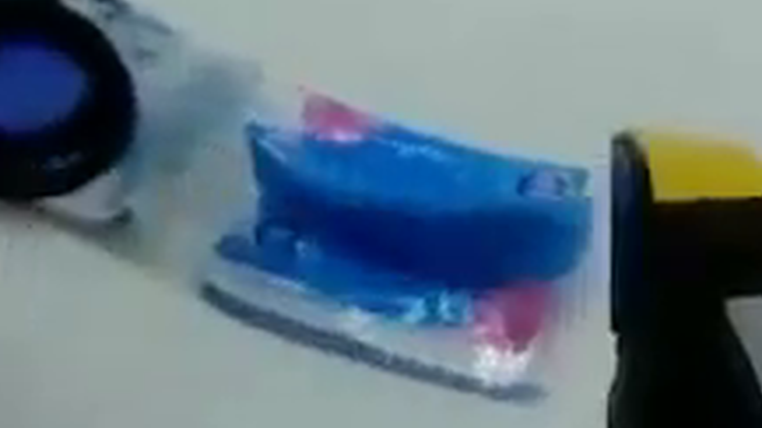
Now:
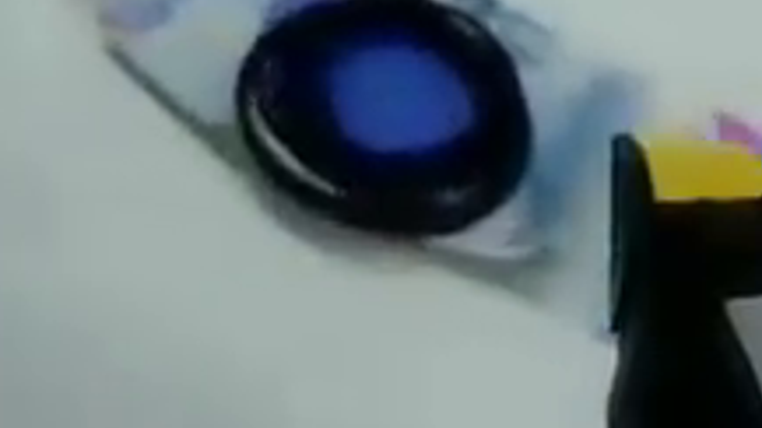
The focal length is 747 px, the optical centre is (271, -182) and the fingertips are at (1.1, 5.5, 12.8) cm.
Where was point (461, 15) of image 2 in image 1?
[84, 18]
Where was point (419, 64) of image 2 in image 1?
[47, 61]
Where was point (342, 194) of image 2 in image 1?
out of view
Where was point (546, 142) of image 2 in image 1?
[149, 123]
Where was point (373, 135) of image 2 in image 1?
[5, 119]
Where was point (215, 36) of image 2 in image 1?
out of view
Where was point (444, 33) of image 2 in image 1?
[70, 33]
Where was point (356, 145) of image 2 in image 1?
out of view
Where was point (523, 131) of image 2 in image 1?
[129, 114]
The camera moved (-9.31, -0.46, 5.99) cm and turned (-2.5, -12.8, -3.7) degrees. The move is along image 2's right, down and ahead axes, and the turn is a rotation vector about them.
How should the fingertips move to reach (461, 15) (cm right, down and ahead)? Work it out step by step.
Same point in image 1: (84, 18)
Lens distortion: too large to triangulate
Estimated depth: about 28.5 cm
Right of the camera: about 7.6 cm
Down from the camera: about 7.9 cm
From the fingertips = (right, down, depth) - fingertips = (7.6, 7.9, 28.5) - (1.1, 5.5, 12.8) = (6.5, 2.4, 15.7) cm
Is that point where the fingertips would close? no
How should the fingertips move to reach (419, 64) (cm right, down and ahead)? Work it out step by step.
Same point in image 1: (47, 61)
Lens distortion: too large to triangulate
Estimated depth: about 28.0 cm
Right of the camera: about 5.9 cm
Down from the camera: about 9.8 cm
From the fingertips = (right, down, depth) - fingertips = (5.9, 9.8, 28.0) - (1.1, 5.5, 12.8) = (4.8, 4.3, 15.2) cm
Is that point where the fingertips would close? no
